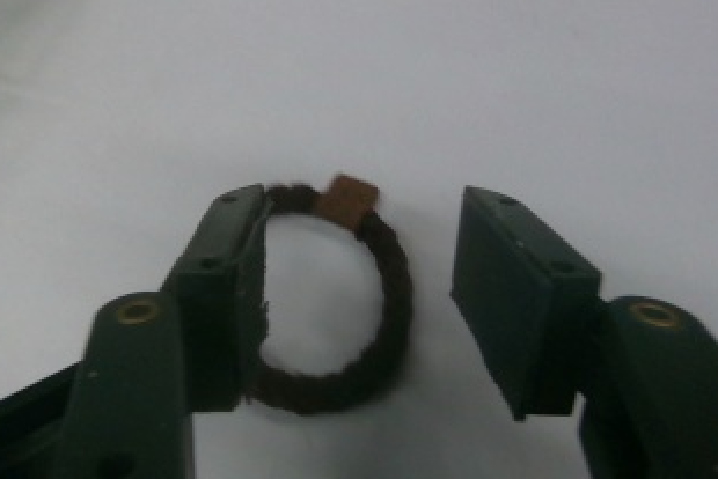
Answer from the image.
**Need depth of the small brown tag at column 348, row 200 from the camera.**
Around 5.6 in.

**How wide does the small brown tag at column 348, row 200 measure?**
Around 0.6 in.

